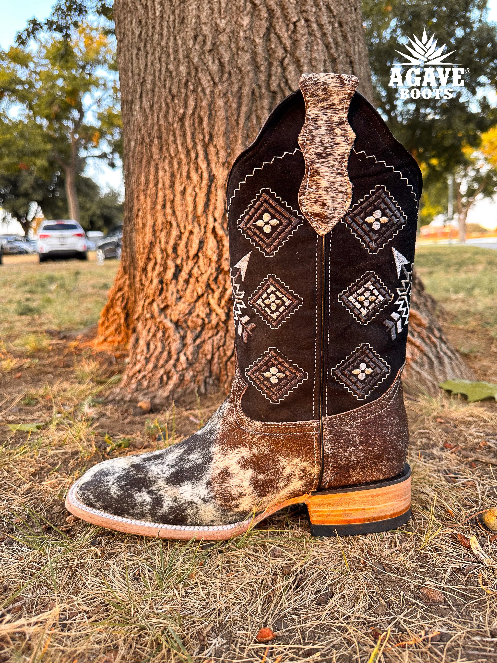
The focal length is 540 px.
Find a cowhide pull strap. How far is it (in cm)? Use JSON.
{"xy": [326, 148], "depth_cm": 43.6}
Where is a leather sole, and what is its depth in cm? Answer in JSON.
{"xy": [320, 511], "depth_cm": 48.4}
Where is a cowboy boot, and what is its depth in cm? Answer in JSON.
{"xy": [298, 339], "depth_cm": 46.9}
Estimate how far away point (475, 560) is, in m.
0.447
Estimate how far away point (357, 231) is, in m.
0.452
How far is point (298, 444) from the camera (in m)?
0.483
